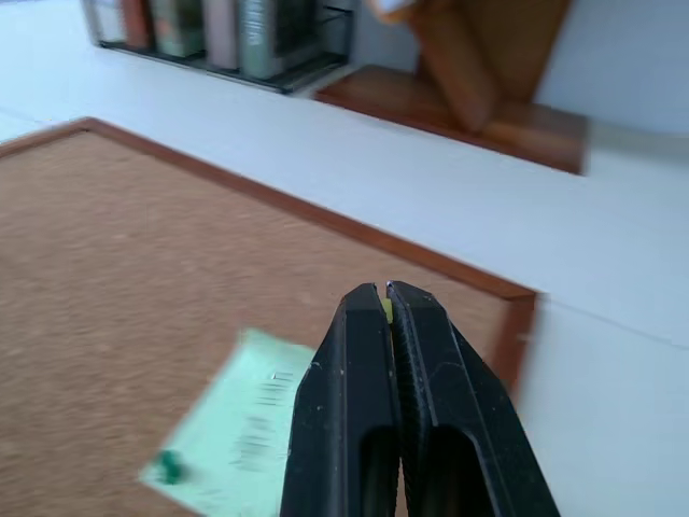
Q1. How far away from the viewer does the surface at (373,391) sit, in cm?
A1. 6.2 centimetres.

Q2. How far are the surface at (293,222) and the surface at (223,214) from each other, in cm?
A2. 4.6 centimetres.

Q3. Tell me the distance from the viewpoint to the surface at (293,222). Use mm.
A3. 279 millimetres.

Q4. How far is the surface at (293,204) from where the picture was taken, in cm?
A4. 29.3 centimetres.

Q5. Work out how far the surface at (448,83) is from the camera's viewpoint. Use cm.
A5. 40.5 centimetres.

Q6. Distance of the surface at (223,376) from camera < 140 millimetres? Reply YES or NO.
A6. NO.

